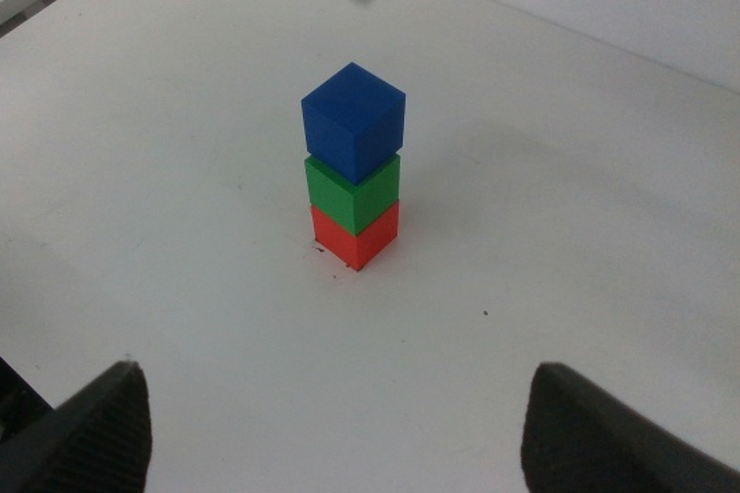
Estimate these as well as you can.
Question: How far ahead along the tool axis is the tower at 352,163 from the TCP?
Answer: 29.8 centimeters

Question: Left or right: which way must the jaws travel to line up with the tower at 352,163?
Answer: right

